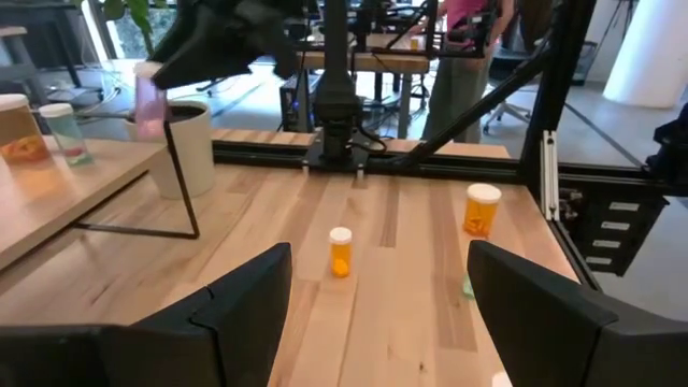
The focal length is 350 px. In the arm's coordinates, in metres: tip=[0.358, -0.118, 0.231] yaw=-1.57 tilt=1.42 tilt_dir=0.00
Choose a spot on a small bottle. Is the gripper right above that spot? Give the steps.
Small bottle: at (58, 112)
Where the gripper would land: below the image
Gap right in the image ≈ -0.307 m
Gap up in the image ≈ 0.262 m
Image right, in the arm's axes = (cos(yaw), sin(yaw)) = (cos(-1.57), sin(-1.57)) = (0.001, -1.000)
Image up, in the arm's axes = (-sin(yaw), cos(yaw)) = (1.000, 0.001)
Move = gap right · image right + gap up · image up = -0.307 · (0.001, -1.000) + 0.262 · (1.000, 0.001) = (0.262, 0.307) m
Target = tip + move = (0.358, -0.118) + (0.262, 0.307) = (0.620, 0.189) m
Distance to move = √(0.262² + 0.307²) = 0.404 m
Lined up (within 0.02 m)? 0.404 ≥ 0.02, so no
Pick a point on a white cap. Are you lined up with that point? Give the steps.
White cap: at (484, 192)
Where the gripper would land: below the image
Gap right in the image ≈ 0.187 m
Gap up in the image ≈ 0.348 m
Image right, in the arm's axes = (cos(yaw), sin(yaw)) = (cos(-1.57), sin(-1.57)) = (0.001, -1.000)
Image up, in the arm's axes = (-sin(yaw), cos(yaw)) = (1.000, 0.001)
Move = gap right · image right + gap up · image up = 0.187 · (0.001, -1.000) + 0.348 · (1.000, 0.001) = (0.348, -0.187) m
Target = tip + move = (0.358, -0.118) + (0.348, -0.187) = (0.706, -0.305) m
Distance to move = √(0.348² + (-0.187)²) = 0.395 m
Lined up (within 0.02 m)? 0.395 ≥ 0.02, so no
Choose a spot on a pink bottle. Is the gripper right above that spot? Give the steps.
Pink bottle: at (152, 97)
Where the gripper would land: below the image
Gap right in the image ≈ -0.180 m
Gap up in the image ≈ 0.214 m
Image right, in the arm's axes = (cos(yaw), sin(yaw)) = (cos(-1.57), sin(-1.57)) = (0.001, -1.000)
Image up, in the arm's axes = (-sin(yaw), cos(yaw)) = (1.000, 0.001)
Move = gap right · image right + gap up · image up = -0.180 · (0.001, -1.000) + 0.214 · (1.000, 0.001) = (0.214, 0.180) m
Target = tip + move = (0.358, -0.118) + (0.214, 0.180) = (0.572, 0.062) m
Distance to move = √(0.214² + 0.180²) = 0.280 m
Lined up (within 0.02 m)? 0.280 ≥ 0.02, so no
